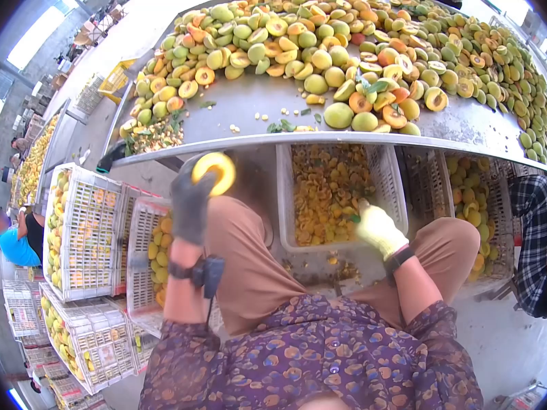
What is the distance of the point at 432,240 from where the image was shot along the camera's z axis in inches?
13.85

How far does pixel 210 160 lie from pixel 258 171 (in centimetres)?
55.8

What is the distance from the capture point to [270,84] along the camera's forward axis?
560 mm

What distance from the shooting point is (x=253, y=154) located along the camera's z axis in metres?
0.93

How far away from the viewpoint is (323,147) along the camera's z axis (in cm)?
88.3

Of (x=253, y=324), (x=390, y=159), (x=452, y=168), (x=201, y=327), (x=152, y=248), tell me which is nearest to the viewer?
(x=201, y=327)

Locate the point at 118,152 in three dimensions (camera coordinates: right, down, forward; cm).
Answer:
(-52.5, -18.2, 55.6)

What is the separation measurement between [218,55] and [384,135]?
54.2 cm

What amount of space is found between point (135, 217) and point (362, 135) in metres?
0.82

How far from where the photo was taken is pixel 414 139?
377mm

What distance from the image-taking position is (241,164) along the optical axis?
83.2 cm

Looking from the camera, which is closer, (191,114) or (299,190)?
(191,114)

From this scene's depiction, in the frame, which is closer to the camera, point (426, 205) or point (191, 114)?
point (191, 114)

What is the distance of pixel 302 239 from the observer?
0.72 metres

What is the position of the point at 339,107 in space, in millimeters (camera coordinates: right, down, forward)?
(152, -228, 437)

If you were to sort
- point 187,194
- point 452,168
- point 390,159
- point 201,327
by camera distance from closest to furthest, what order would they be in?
point 187,194
point 201,327
point 390,159
point 452,168

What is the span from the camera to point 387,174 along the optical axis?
58.6 centimetres

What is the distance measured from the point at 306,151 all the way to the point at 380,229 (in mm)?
593

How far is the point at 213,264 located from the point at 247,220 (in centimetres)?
14.8

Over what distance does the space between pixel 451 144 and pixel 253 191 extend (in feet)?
2.21

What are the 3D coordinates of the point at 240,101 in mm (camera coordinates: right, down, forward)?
(-98, -302, 558)

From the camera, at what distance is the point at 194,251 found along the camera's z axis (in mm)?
297

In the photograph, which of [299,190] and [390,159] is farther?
[299,190]
